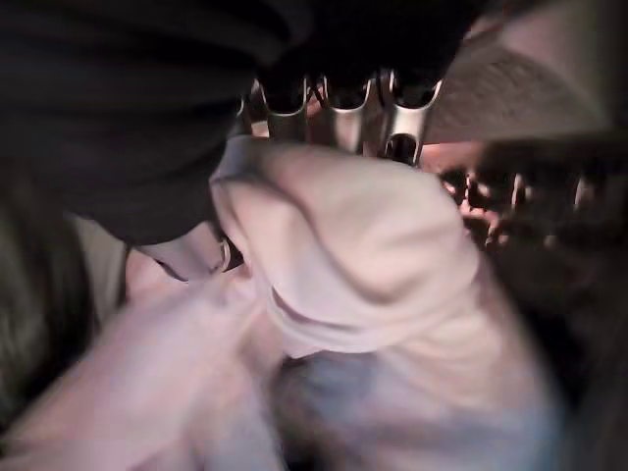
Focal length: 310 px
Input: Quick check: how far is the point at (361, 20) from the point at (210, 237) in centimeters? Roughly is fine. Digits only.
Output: 6
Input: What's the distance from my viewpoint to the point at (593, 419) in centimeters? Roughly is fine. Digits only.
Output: 12
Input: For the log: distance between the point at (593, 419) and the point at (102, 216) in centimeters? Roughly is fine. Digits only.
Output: 18
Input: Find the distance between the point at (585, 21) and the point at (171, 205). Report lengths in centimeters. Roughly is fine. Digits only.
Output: 23
